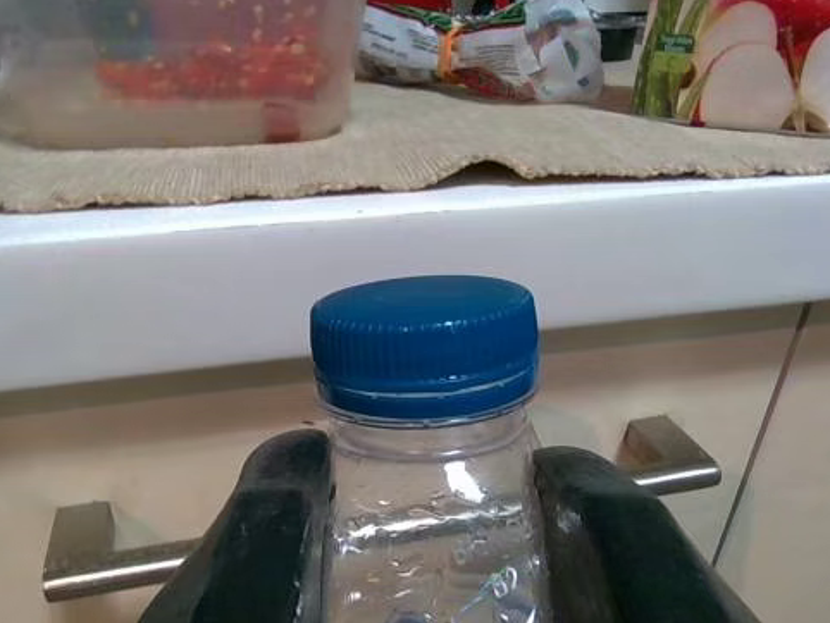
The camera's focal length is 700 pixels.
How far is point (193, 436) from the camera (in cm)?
18.3
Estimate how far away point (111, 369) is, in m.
0.157
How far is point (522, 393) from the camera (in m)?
0.090
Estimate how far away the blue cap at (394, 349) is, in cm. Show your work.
Actual size ≈ 2.8 cm
Opposite edges: (312, 349), (536, 349)
Size in the image = 536 - 312 = 224 px
Depth = focal length · actual size / size in the image = 700 · 2.8 / 224 = 8.7 cm
